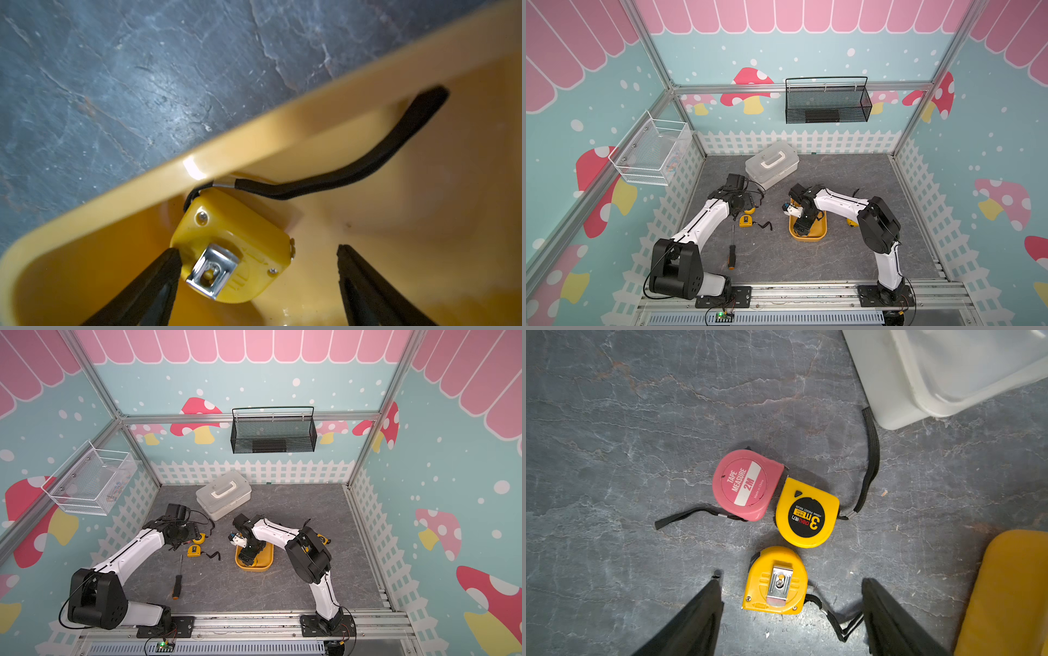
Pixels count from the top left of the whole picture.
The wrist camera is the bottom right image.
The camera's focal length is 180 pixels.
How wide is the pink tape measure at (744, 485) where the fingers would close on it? Around 56 mm across.
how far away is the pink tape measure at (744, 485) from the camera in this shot I'd say 170 mm.
